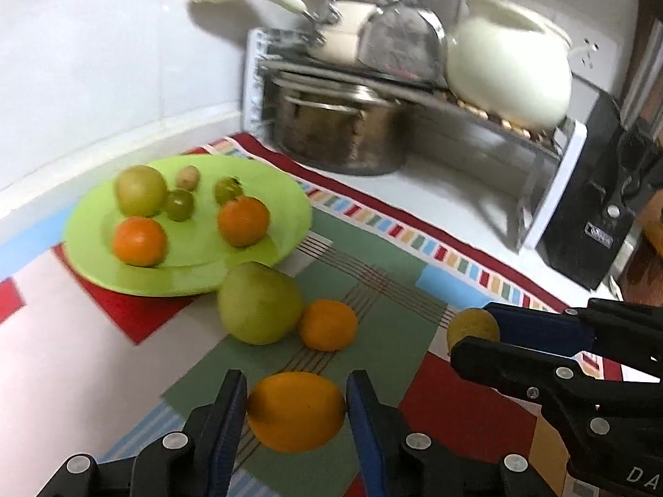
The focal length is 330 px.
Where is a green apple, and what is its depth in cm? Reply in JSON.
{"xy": [259, 301], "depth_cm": 17.7}
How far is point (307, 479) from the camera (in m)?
0.148
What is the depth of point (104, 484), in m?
0.063
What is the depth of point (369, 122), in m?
0.339
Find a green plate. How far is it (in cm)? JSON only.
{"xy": [198, 259], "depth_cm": 24.7}
